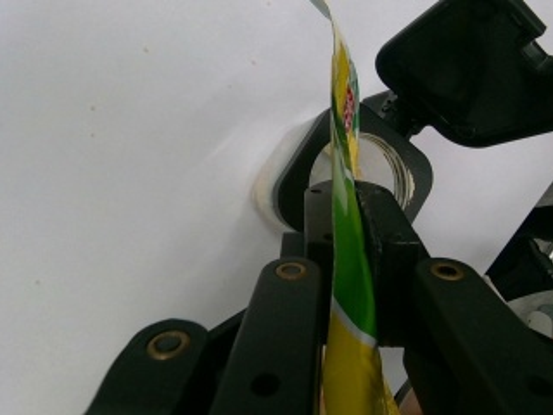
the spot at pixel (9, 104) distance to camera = 22.5 cm
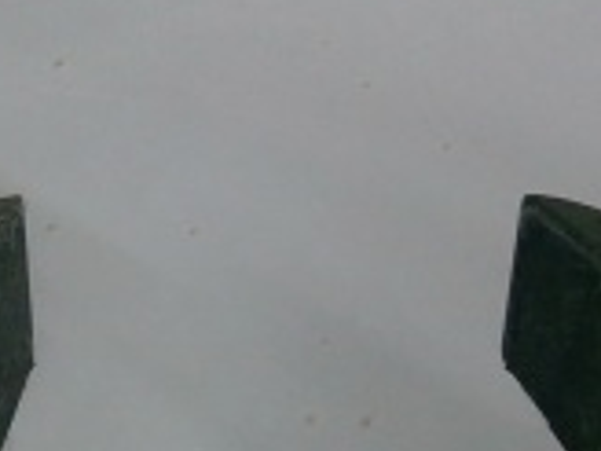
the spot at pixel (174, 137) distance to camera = 23.9 cm
